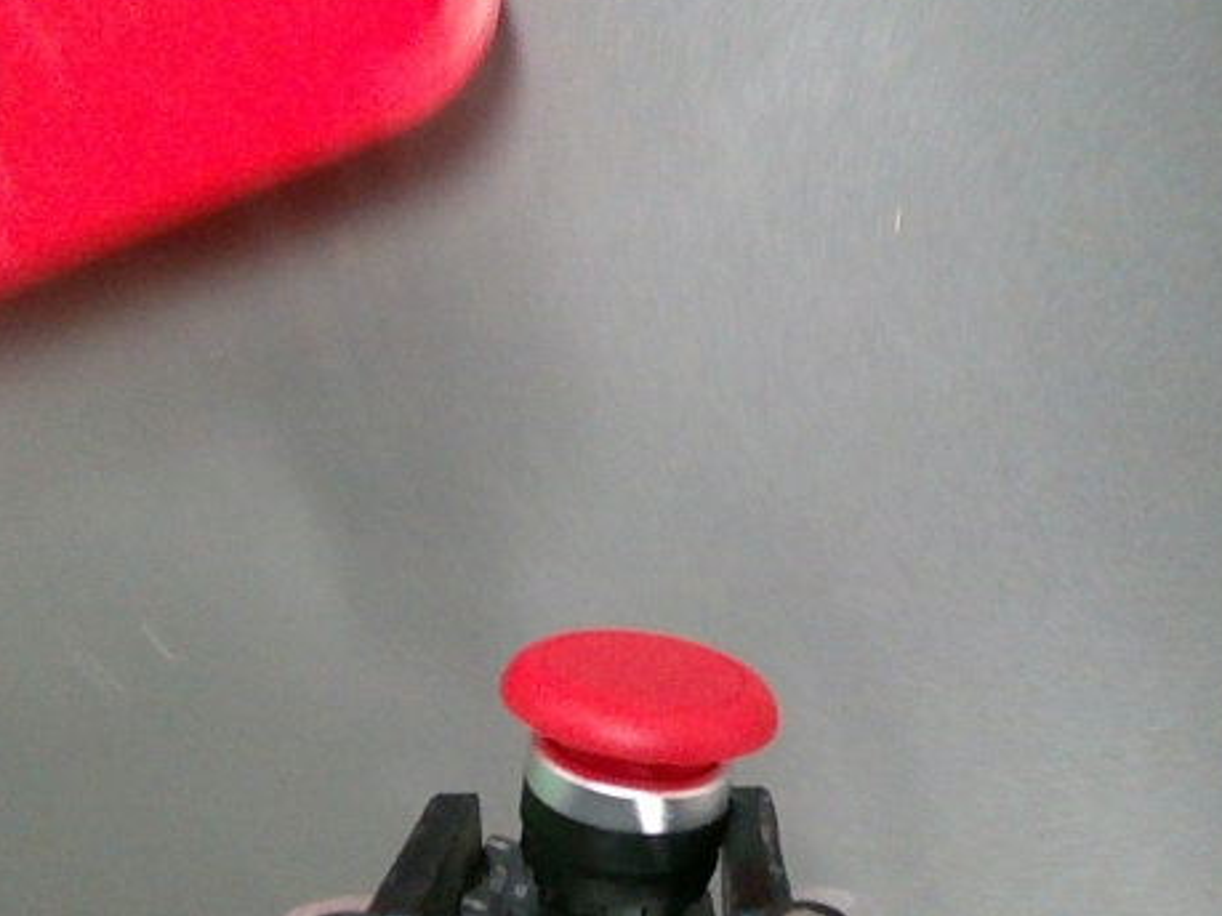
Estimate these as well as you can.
- the green plate_width (inches): Can't see any green plate
- red button (x, y): (637, 693)
